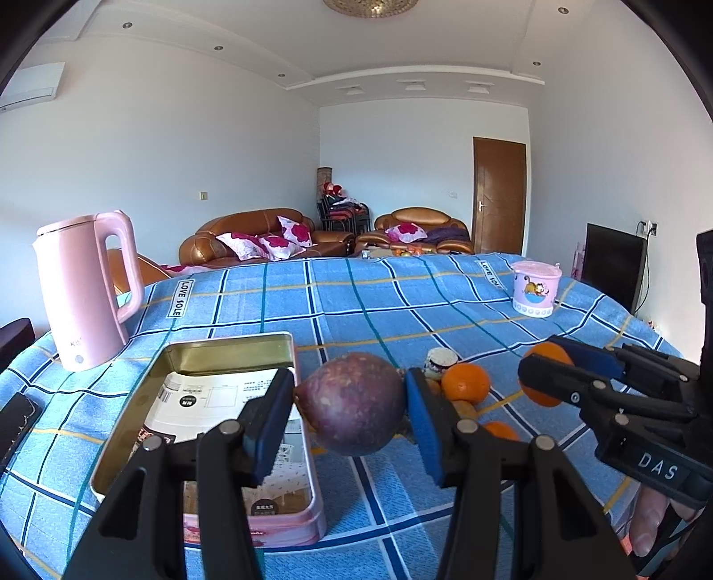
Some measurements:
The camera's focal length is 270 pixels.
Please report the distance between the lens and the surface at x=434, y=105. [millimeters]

3356 mm

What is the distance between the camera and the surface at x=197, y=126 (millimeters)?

2038 mm

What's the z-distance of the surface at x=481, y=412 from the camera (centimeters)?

22.1 cm

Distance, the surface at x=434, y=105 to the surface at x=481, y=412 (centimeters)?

472.1 cm

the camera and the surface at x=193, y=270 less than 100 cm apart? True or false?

false

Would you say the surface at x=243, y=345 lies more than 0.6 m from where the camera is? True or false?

false

